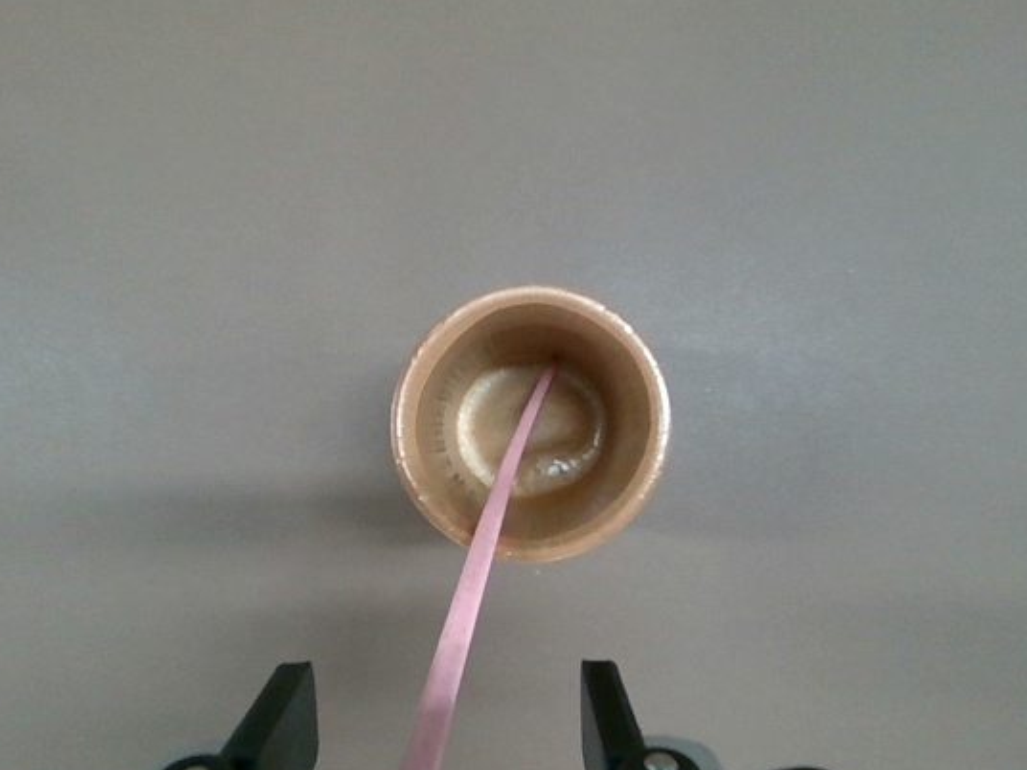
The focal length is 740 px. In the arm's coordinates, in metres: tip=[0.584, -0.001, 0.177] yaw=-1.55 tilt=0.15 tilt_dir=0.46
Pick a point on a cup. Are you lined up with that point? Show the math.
Cup: at (635, 374)
Going straight down, the gripper lands at: (446, 696)
Offset right in the image ≈ 0.051 m
Offset up in the image ≈ 0.076 m
Image right, in the arm's axes = (cos(yaw), sin(yaw)) = (cos(-1.55), sin(-1.55)) = (0.021, -1.000)
Image up, in the arm's axes = (-sin(yaw), cos(yaw)) = (1.000, 0.021)
Move = offset right * image right + offset up * image up = 0.051 * (0.021, -1.000) + 0.076 * (1.000, 0.021) = (0.077, -0.049) m
Goal = tip + move = (0.584, -0.001) + (0.077, -0.049) = (0.661, -0.050) m
Distance to move = sqrt(0.077^2 + (-0.049)^2) = 0.091 m
Lined up (within 0.02 m)? 0.091 >= 0.02, so no
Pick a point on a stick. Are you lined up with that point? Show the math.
Stick: at (470, 608)
Going straight down, the gripper lands at: (446, 696)
Offset right in the image ≈ 0.003 m
Offset up in the image ≈ 0.015 m
Image right, in the arm's axes = (cos(yaw), sin(yaw)) = (cos(-1.55), sin(-1.55)) = (0.021, -1.000)
Image up, in the arm's axes = (-sin(yaw), cos(yaw)) = (1.000, 0.021)
Move = offset right * image right + offset up * image up = 0.003 * (0.021, -1.000) + 0.015 * (1.000, 0.021) = (0.015, -0.003) m
Goal = tip + move = (0.584, -0.001) + (0.015, -0.003) = (0.599, -0.004) m
Distance to move = sqrt(0.015^2 + (-0.003)^2) = 0.015 m
Lined up (within 0.02 m)? 0.015 < 0.02, so yes
